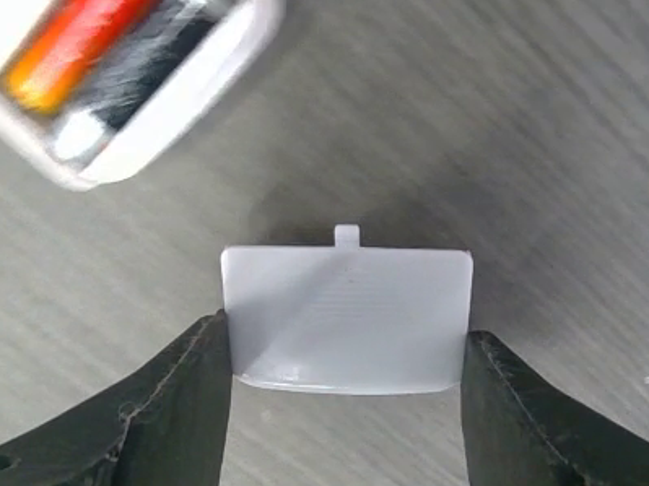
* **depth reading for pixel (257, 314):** 14.4 centimetres.
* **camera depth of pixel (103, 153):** 12.9 centimetres.
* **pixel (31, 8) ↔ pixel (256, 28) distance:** 3.6 centimetres.
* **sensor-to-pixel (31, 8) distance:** 11.7 centimetres.
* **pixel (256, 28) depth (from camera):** 11.6 centimetres.
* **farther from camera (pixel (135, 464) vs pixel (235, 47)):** Pixel (235, 47).
